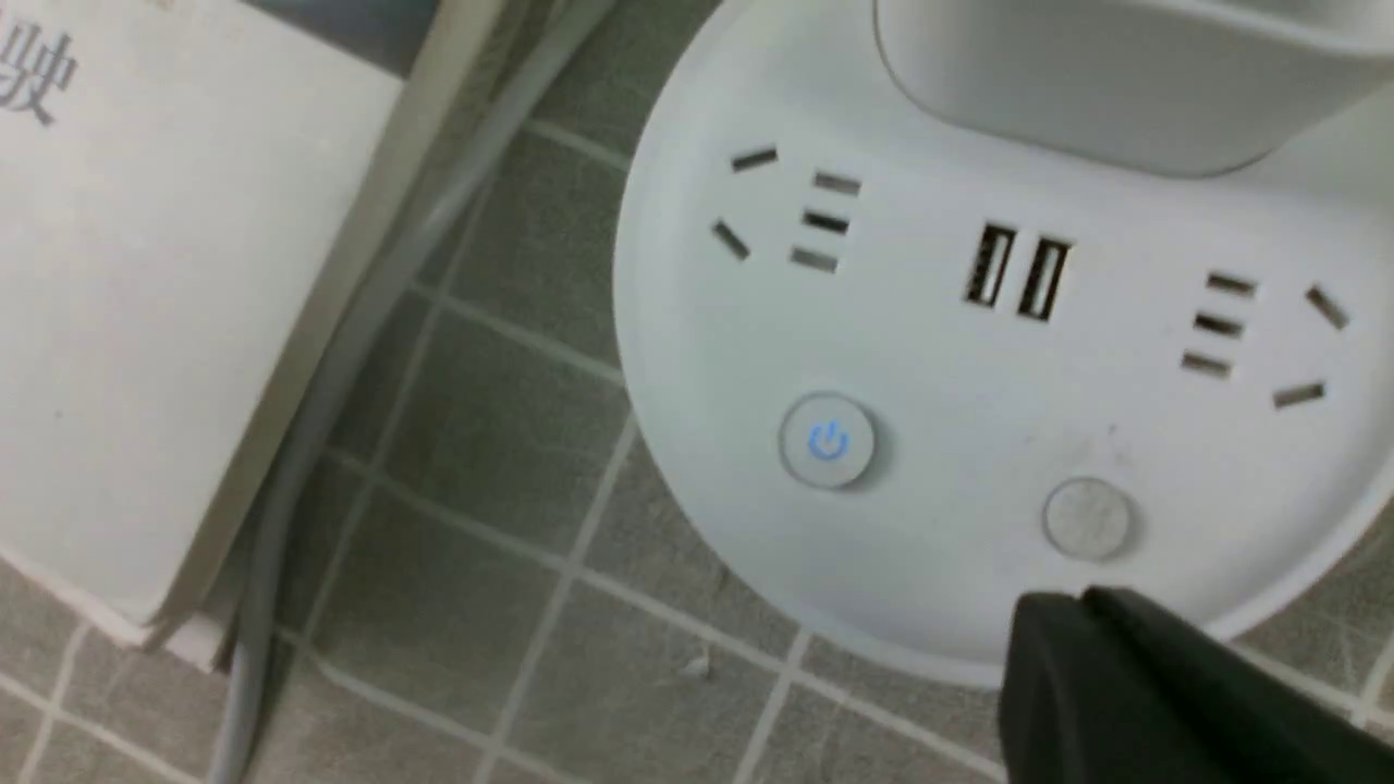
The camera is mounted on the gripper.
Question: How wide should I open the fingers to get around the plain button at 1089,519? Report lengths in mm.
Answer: 14 mm

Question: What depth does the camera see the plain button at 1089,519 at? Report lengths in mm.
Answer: About 157 mm from the camera.

